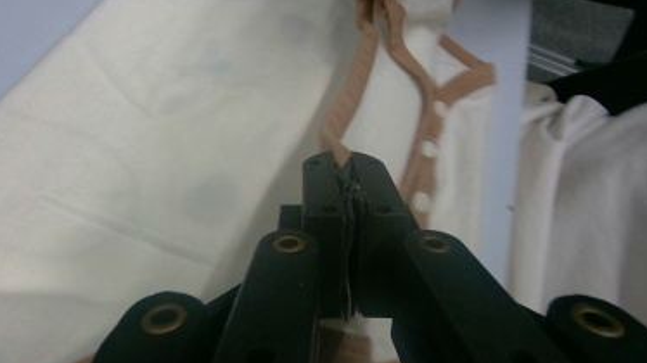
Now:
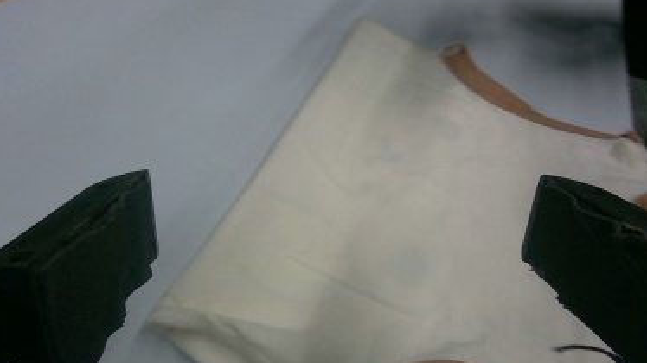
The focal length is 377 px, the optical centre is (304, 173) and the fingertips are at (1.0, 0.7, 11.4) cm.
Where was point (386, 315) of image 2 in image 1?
[168, 264]
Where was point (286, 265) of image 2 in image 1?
[36, 209]
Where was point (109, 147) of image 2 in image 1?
out of view
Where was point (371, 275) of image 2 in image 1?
[156, 215]
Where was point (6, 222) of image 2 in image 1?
out of view
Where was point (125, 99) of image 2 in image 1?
out of view
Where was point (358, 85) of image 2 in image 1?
out of view
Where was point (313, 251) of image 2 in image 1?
[81, 189]
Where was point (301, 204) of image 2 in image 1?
[77, 130]
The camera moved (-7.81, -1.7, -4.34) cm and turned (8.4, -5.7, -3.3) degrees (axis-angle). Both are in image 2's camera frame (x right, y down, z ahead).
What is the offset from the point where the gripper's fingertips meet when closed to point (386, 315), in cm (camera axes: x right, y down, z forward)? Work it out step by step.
Match in image 1: (168, 264)
Lens distortion: small
Corrected for the turn = (168, 264) rotated by (-8.4, 5.7, 3.3) degrees = (197, 314)
Disparity in x = 197 − 386 = -189 px
Pixels from centre = 197 − 304 = -107 px
Depth = (focal length × move right − pixels from centre × move ahead) / disparity = (377 × (-7.81) − (-107) × (-4.34)) / (-189) = (-2944.37 − 464.38) / (-189) = -3408.75 / (-189) = 18.0 cm
Right of the camera = (x − centre x) × depth / focal length = (386 − 304) × 18.0 / 377 = 3.9 cm
Down from the camera = (y − centre y) × depth / focal length = (315 − 173) × 18.0 / 377 = 6.8 cm
Offset = (right, down, depth) − fingertips = (3.9, 6.8, 18.0) − (1.0, 0.7, 11.4) = (2.9, 6.1, 6.6) cm
Between the fingers? no
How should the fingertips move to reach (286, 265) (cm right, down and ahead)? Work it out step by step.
Match in image 1: (36, 209)
Lens distortion: small
Corrected for the turn = (36, 209) rotated by (-8.4, 5.7, 3.3) degrees = (81, 248)
Disparity in x = 81 − 286 = -205 px
Pixels from centre = 81 − 304 = -223 px
Depth = (focal length × move right − pixels from centre × move ahead) / disparity = (377 × (-7.81) − (-223) × (-4.34)) / (-205) = (-2944.37 − 967.82) / (-205) = -3912.19 / (-205) = 19.1 cm
Right of the camera = (x − centre x) × depth / focal length = (286 − 304) × 19.1 / 377 = -0.9 cm
Down from the camera = (y − centre y) × depth / focal length = (265 − 173) × 19.1 / 377 = 4.7 cm
Offset = (right, down, depth) − fingertips = (-0.9, 4.7, 19.1) − (1.0, 0.7, 11.4) = (-1.9, 4.0, 7.7) cm
Between the fingers? no
